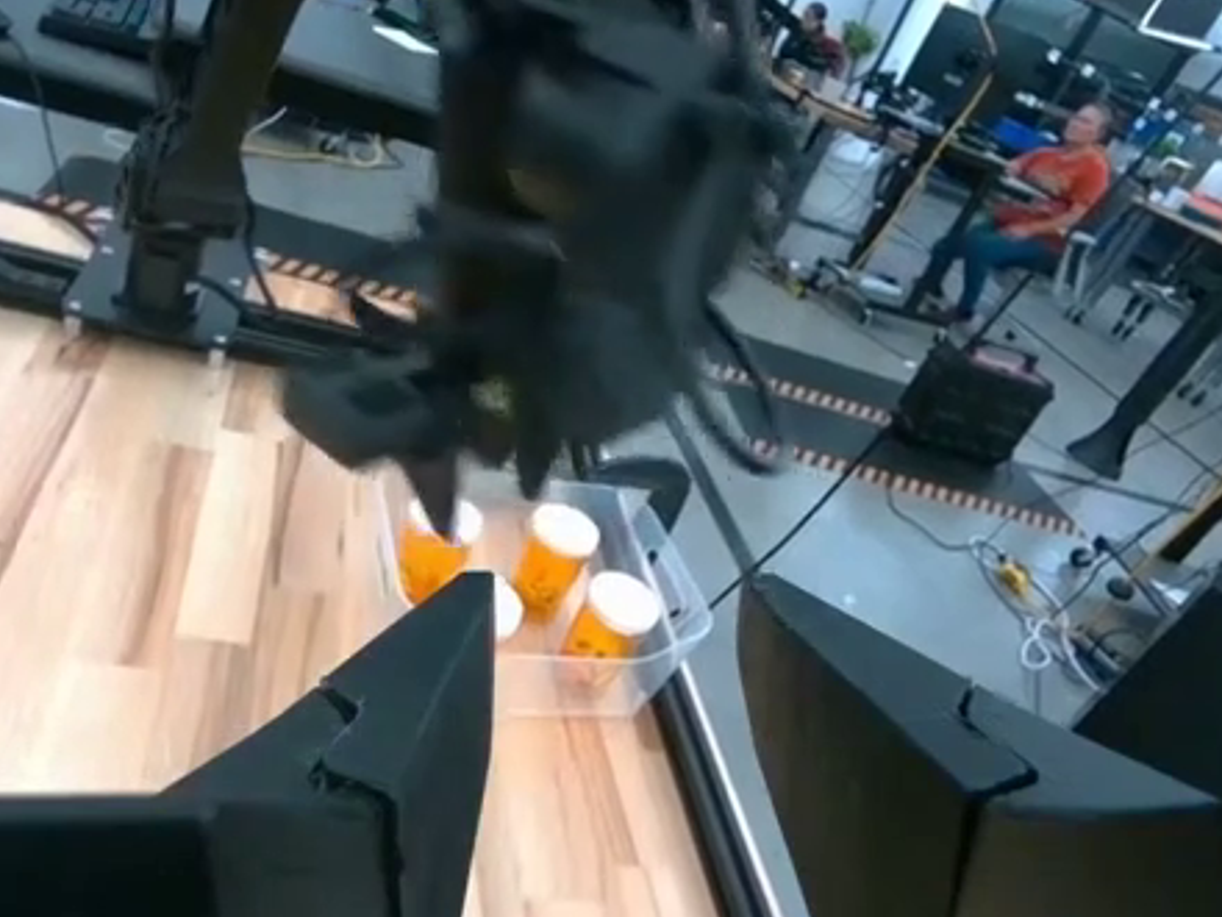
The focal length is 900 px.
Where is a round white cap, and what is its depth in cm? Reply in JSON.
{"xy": [565, 529], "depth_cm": 58.7}
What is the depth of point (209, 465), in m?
0.619
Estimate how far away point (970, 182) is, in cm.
449.4
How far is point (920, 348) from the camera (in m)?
4.620
